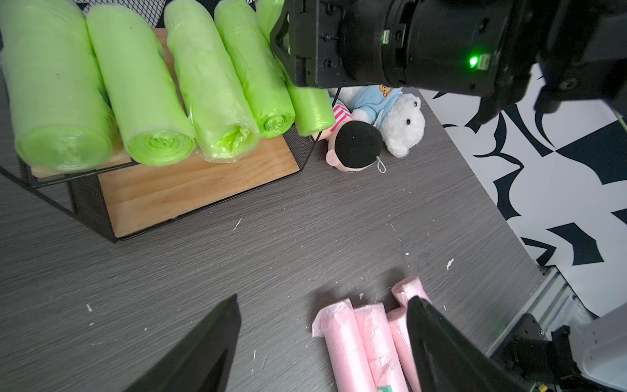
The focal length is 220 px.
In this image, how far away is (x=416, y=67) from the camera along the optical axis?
131mm

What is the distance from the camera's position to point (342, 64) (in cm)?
17.0

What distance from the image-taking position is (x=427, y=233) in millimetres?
494

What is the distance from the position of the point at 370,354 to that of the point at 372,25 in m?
0.367

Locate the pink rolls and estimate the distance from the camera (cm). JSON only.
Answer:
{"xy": [356, 339], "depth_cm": 30.9}

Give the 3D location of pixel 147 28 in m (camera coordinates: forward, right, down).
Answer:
(0.199, -0.156, -0.136)

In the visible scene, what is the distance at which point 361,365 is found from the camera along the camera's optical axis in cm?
29.7

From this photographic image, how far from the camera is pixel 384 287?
1.319 feet

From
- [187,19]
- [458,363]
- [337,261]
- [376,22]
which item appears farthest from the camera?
[337,261]

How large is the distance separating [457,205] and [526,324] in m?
0.264

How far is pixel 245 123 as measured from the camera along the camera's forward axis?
19.1cm

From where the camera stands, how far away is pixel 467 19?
107 mm

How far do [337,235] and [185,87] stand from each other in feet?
1.039

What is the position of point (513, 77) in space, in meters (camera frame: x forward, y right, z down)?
(0.116, 0.102, -0.055)

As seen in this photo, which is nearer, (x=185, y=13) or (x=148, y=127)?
(x=148, y=127)

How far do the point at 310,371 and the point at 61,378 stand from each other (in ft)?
0.906

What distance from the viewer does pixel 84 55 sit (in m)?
0.168

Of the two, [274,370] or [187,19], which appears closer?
[187,19]
